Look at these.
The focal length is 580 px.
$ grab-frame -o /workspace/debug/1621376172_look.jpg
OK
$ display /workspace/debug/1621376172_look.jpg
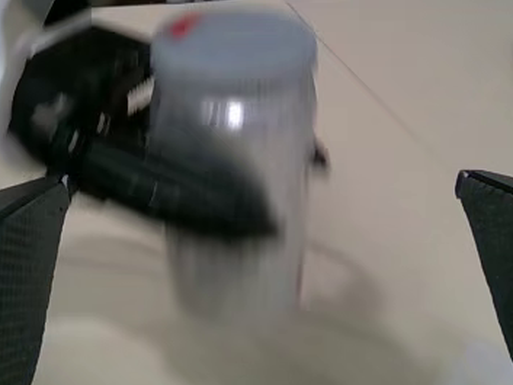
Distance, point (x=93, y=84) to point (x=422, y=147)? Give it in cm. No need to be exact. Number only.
32
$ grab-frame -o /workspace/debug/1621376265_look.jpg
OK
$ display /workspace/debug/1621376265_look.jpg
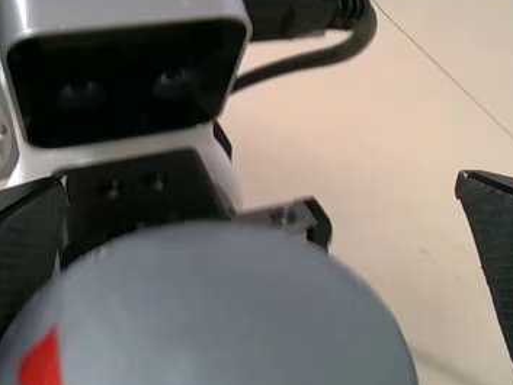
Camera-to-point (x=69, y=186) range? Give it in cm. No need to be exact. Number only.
12
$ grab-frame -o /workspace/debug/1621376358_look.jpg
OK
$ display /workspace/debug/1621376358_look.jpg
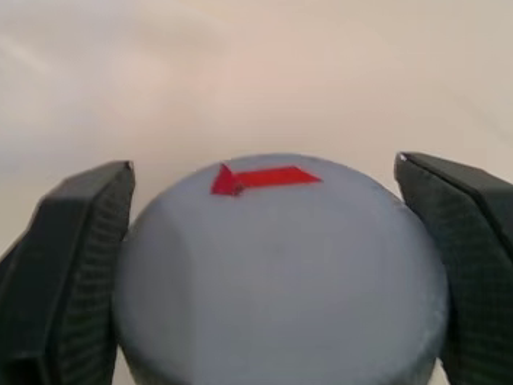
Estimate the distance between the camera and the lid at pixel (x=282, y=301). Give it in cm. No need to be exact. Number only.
8
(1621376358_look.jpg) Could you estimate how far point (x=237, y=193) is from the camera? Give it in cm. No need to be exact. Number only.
9
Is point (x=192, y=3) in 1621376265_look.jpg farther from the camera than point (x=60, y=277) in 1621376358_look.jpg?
yes
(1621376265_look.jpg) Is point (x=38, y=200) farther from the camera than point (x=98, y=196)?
no
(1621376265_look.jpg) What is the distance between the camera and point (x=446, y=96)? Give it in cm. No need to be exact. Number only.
48
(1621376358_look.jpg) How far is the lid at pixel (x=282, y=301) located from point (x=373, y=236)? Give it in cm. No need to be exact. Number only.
2
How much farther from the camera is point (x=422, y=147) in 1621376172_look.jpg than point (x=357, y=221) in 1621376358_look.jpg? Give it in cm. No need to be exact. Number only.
37
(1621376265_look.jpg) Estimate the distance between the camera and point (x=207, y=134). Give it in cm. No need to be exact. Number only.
14
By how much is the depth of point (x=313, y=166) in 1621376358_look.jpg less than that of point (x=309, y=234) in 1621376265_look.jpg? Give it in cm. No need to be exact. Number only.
5
